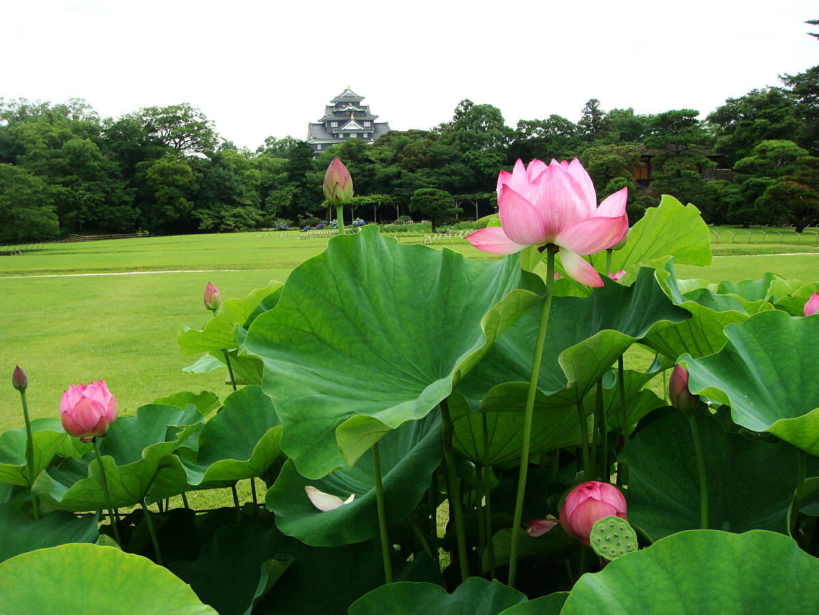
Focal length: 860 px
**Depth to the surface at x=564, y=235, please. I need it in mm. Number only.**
1140

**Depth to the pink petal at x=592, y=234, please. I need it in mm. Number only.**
1125

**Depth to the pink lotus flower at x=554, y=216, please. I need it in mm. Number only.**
1131

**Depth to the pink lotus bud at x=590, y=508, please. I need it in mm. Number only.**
1035

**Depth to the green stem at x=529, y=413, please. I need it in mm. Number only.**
1077

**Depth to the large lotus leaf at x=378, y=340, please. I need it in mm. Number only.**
1366

